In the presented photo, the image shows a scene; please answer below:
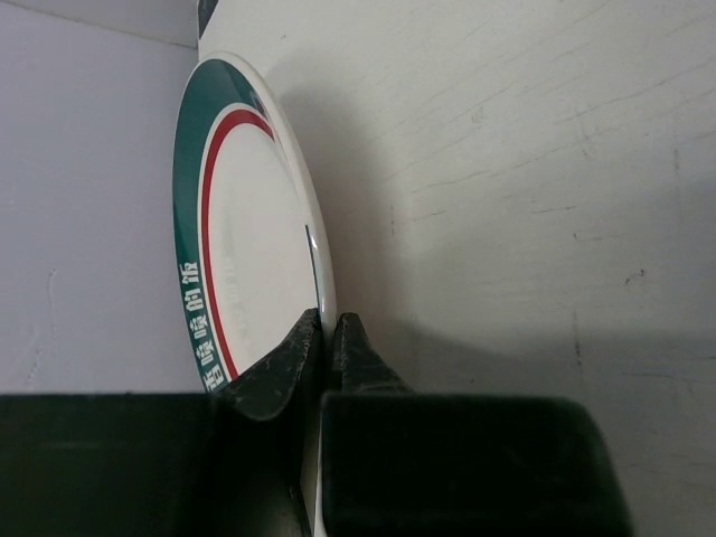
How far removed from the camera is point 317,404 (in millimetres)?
107

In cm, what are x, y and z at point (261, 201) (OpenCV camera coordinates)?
(-4.3, -3.4, 21.3)

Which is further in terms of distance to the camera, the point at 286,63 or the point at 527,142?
the point at 286,63

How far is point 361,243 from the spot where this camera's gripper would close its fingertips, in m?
0.036

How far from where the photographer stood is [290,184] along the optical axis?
18.6 cm

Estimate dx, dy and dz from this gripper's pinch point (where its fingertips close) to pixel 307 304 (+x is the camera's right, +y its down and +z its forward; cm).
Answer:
(-1.2, -0.3, 3.5)

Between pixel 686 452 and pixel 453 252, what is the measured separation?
7.0 cm

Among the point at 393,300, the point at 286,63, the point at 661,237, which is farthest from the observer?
the point at 286,63

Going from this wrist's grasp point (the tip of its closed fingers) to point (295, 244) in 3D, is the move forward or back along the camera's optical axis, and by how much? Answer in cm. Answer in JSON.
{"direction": "forward", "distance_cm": 4.1}

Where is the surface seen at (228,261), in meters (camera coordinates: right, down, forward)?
(-0.070, -0.007, 0.256)

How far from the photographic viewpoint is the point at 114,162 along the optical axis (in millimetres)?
383

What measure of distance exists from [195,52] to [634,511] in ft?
1.583

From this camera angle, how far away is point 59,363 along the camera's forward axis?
13.79 inches

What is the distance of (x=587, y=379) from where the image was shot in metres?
0.095

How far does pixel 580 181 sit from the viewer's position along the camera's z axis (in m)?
0.096

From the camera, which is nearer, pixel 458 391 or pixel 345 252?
pixel 458 391

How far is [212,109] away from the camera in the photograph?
8.31 inches

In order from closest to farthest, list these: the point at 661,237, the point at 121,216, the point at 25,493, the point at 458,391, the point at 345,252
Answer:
the point at 25,493
the point at 661,237
the point at 458,391
the point at 345,252
the point at 121,216

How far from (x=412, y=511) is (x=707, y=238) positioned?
7.9 cm

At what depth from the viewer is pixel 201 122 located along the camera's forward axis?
223 mm

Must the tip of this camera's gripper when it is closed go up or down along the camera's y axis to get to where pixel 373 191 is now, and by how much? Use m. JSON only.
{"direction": "up", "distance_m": 0.047}

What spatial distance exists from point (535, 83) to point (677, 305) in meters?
0.060

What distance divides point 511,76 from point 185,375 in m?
0.370

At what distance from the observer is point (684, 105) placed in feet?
0.261

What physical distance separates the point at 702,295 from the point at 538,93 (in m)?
0.057

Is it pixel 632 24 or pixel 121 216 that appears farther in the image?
pixel 121 216

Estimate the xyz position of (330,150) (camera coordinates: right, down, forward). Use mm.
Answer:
(-8, -53, 189)
